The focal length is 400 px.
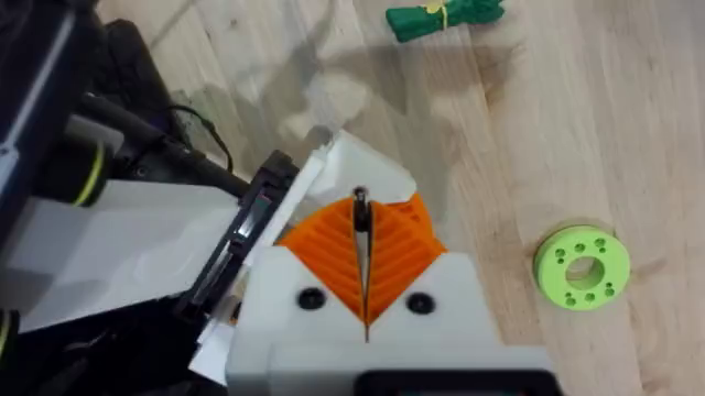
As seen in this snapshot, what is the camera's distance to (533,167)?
0.394 m

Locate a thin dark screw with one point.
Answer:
(360, 211)

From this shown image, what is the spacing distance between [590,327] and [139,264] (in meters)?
0.457

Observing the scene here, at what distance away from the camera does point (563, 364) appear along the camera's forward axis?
456 mm

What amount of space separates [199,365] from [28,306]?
0.430 feet

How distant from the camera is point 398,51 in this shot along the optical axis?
1.212ft

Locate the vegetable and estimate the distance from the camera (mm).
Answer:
(447, 17), 338 mm

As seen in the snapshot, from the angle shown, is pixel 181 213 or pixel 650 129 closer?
pixel 181 213

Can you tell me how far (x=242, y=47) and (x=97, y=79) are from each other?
0.141m

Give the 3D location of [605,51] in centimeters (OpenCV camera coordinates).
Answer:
(22.3, -12.7, 36.1)

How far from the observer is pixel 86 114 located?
0.674 ft

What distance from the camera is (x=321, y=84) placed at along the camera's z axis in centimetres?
38.1

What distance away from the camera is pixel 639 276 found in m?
0.421

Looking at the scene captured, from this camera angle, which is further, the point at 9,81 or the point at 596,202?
the point at 596,202

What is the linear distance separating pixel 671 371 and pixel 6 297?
59.1 centimetres

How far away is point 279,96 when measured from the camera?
1.268 ft

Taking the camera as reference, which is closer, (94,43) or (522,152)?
(94,43)

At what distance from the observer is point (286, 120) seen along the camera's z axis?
1.289 ft

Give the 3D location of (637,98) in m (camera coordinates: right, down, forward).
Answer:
(0.259, -0.087, 0.372)
